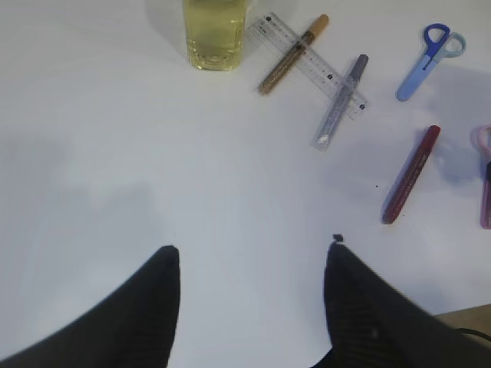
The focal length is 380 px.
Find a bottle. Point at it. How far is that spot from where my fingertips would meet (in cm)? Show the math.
Where the fingertips would meet: pixel (253, 271), depth: about 12.0 cm
Bottle: pixel (213, 21), depth: about 35.4 cm
Ahead = object depth - fingertip depth = 35.4 - 12.0 = 23.4 cm
Right of the fingertips: about -3.3 cm
Down from the fingertips: about -17.3 cm
Distance = sqrt(ahead^2 + right^2 + down^2) = sqrt(23.4^2 + (-3.3)^2 + (-17.3)^2) = 29.3 cm
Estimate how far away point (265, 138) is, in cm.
41.7
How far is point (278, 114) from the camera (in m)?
0.426
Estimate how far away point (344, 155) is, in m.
0.420
